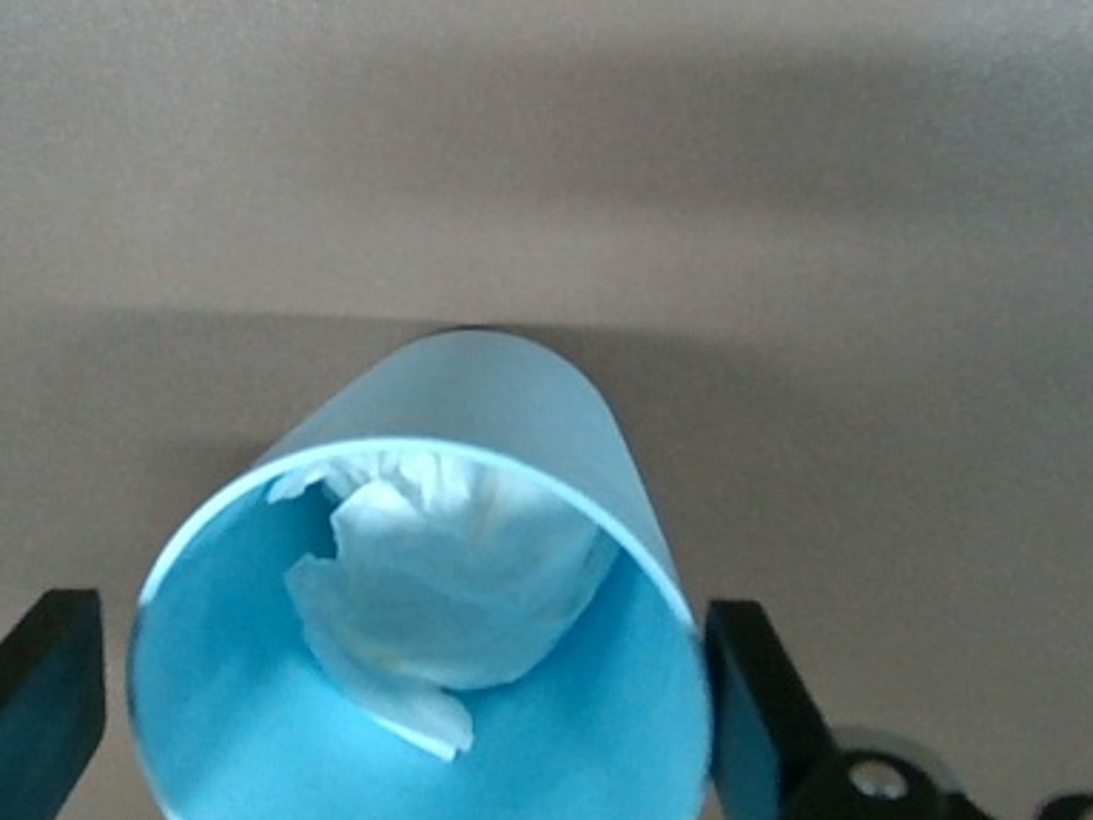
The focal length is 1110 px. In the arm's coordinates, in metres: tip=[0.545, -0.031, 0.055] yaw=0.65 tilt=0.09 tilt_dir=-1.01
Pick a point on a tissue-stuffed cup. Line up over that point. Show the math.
Tissue-stuffed cup: pixel (436, 570)
Going straight down, the gripper lands at: (409, 619)
Gap right in the image ≈ 0.005 m
Gap up in the image ≈ 0.008 m
Image right, in the arm's axes = (cos(yaw), sin(yaw)) = (cos(0.65), sin(0.65)) = (0.796, 0.605)
Image up, in the arm's axes = (-sin(yaw), cos(yaw)) = (-0.605, 0.796)
Move = gap right · image right + gap up · image up = 0.005 · (0.796, 0.605) + 0.008 · (-0.605, 0.796) = (-0.001, 0.009) m
New position = tip + move = (0.545, -0.031) + (-0.001, 0.009) = (0.544, -0.022) m
Distance to move = √((-0.001)² + 0.009²) = 0.009 m
Lined up to begin with (within 0.02 m)? 0.009 < 0.02, so yes
